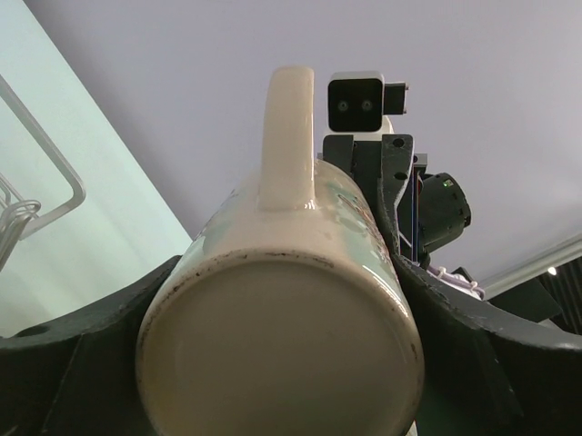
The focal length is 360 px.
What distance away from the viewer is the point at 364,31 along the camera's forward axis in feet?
2.20

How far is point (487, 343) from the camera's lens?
71 mm

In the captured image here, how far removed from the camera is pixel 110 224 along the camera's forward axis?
1.710 feet

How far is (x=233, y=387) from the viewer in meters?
0.09

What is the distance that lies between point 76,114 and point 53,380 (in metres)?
0.64

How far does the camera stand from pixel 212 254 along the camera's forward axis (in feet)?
0.28

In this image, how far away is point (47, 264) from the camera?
1.265 feet

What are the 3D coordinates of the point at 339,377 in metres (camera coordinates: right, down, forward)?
(0.011, 0.039, 0.089)

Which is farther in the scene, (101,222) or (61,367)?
(101,222)

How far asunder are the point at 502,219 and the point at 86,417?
0.89m

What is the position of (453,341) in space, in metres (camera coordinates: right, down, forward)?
(0.039, 0.029, 0.086)

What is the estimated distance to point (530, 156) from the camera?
75.3cm

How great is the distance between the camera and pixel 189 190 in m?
0.76

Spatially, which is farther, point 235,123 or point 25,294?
point 235,123

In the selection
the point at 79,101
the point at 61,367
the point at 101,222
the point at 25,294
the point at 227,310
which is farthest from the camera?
the point at 79,101

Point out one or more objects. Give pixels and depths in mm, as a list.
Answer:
- cup [282, 345]: 86 mm

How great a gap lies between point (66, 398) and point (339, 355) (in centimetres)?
5.8

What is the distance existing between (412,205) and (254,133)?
1.743 ft
